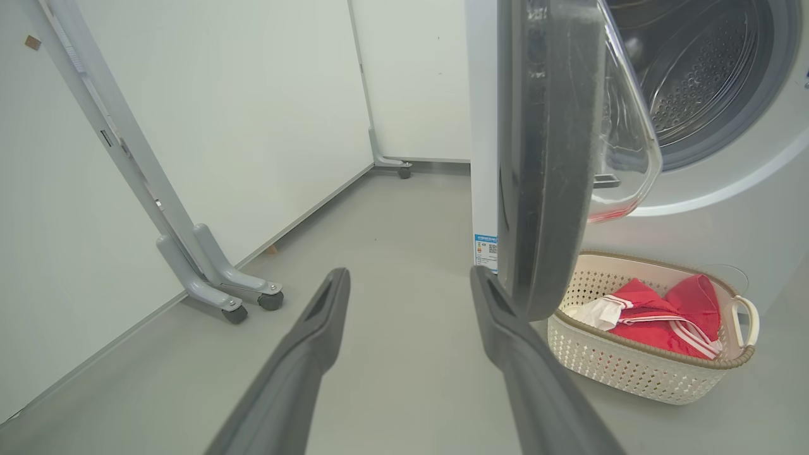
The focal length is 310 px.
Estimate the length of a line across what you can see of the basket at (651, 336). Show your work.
True span: about 23.7 cm
Opposite edges: (635, 394), (671, 264)
Apparent span = sqrt((671 - 635)^2 + (394 - 264)^2) = 135 px
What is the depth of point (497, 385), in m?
0.53
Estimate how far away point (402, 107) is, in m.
1.21
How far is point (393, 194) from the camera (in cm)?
111.9
